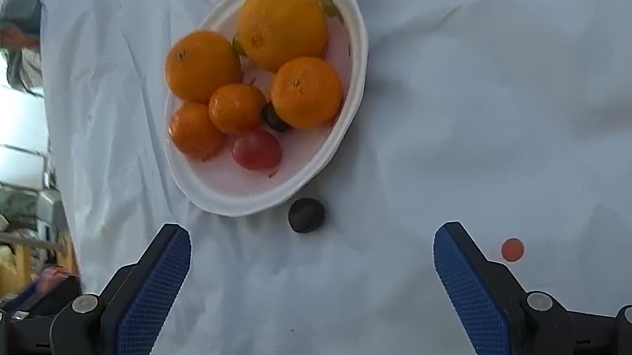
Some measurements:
If this image were projected onto a see-through screen, is the plate at (214,184) on the left or right for viewers behind the screen?
right
Pulling the plate at (214,184) toward the side edge of the photo it's closest to: right or left?
left
